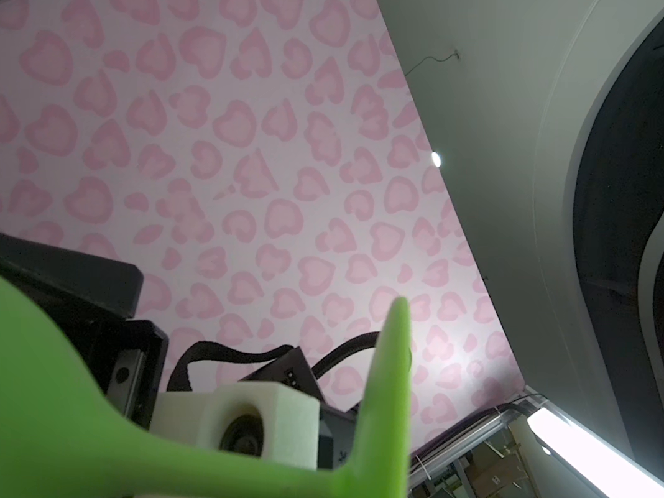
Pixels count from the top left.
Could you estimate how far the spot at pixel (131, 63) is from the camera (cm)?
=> 68.1
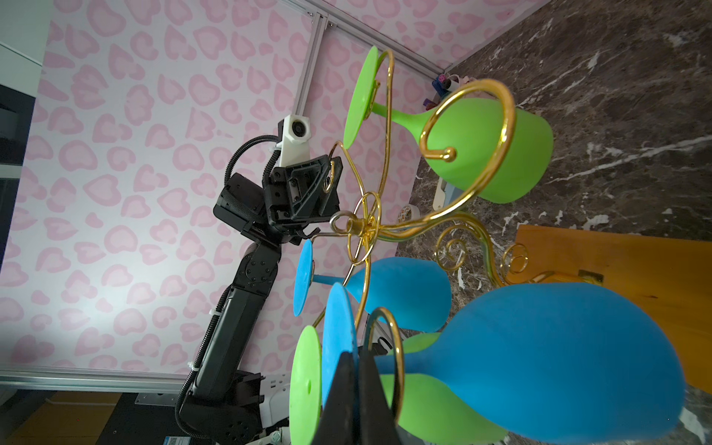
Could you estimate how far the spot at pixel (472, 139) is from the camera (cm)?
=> 20.7
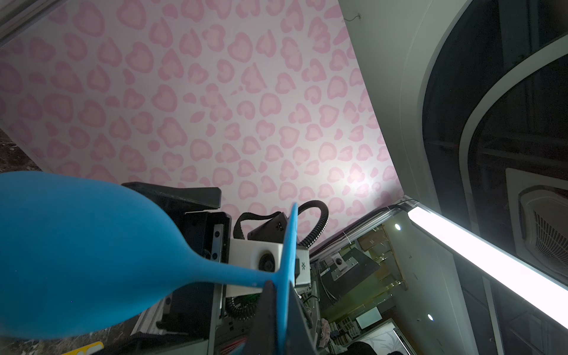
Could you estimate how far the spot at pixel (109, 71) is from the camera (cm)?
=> 54.6
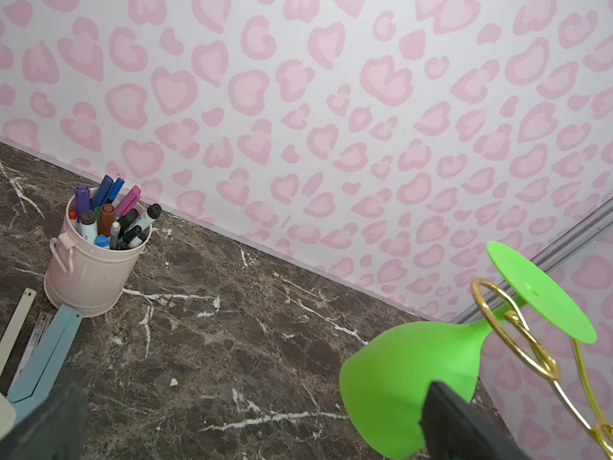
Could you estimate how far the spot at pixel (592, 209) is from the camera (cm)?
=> 87.2
